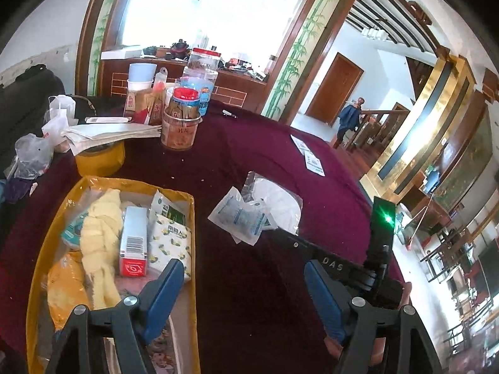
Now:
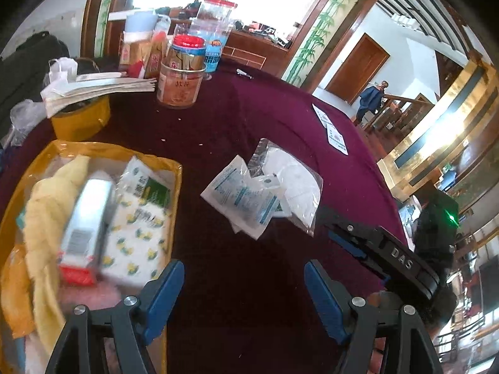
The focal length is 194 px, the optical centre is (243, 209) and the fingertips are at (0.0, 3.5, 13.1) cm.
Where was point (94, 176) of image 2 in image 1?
[127, 204]
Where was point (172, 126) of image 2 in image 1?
[178, 165]
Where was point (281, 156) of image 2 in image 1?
[266, 185]
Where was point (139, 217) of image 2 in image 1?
[171, 231]
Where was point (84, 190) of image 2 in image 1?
[126, 212]
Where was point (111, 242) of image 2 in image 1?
[154, 247]
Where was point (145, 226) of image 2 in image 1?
[176, 236]
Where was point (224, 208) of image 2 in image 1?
[226, 226]
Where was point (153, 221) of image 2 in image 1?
[180, 234]
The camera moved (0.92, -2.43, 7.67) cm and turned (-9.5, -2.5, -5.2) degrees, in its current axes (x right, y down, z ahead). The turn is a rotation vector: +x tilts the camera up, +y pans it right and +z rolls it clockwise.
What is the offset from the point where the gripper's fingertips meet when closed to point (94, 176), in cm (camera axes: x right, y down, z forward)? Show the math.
In image 1: (127, 204)
Lens distortion: too large to triangulate
Depth by eye: about 16.0 cm
Right of the camera: about -16.1 cm
Down from the camera: about -3.5 cm
Offset = (right, down, depth) - fingertips = (-16.1, -3.5, 16.0) - (0.0, 3.5, 13.1) = (-16.1, -7.0, 2.9) cm
Between the fingers? no
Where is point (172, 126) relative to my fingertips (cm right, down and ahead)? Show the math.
In image 1: (178, 165)
Lens distortion: too large to triangulate
Depth by eye: about 27.9 cm
Right of the camera: about -11.6 cm
Down from the camera: about -13.5 cm
Offset = (right, down, depth) - fingertips = (-11.6, -13.5, 27.9) - (0.0, 3.5, 13.1) = (-11.6, -17.0, 14.8) cm
Between the fingers? no
